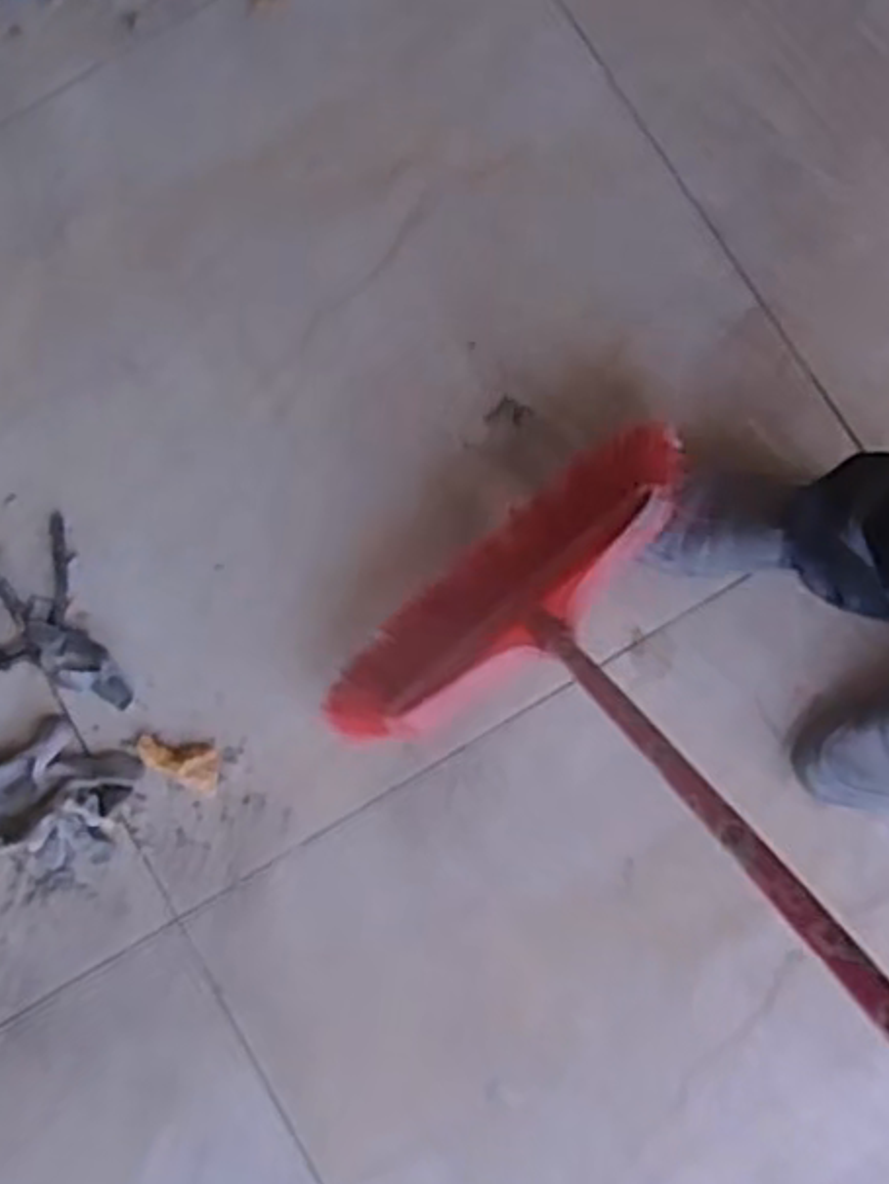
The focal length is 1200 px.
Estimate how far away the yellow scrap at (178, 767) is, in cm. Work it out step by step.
Opposite edges: (133, 749), (223, 761)
Real size: about 8.8 cm
Size in pixels = sqrt((223 - 133)^2 + (761 - 749)^2) = 91 px
Distance from the camera = focal length * real size / size in pixels = 1200 * 8.8 / 91 = 116.0 cm
